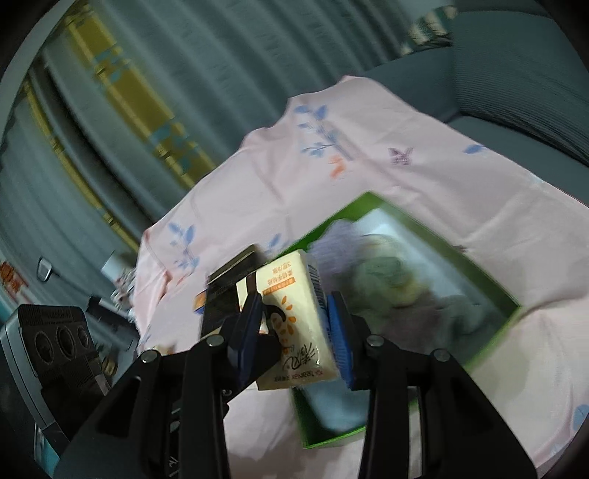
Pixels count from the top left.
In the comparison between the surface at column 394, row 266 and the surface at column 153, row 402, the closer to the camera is the surface at column 153, row 402.
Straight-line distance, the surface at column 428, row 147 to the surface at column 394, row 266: 0.370 m.
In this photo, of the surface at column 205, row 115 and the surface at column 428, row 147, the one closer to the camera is the surface at column 428, row 147.
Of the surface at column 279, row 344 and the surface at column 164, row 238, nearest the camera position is the surface at column 279, row 344.
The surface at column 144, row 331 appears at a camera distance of 0.735 m.
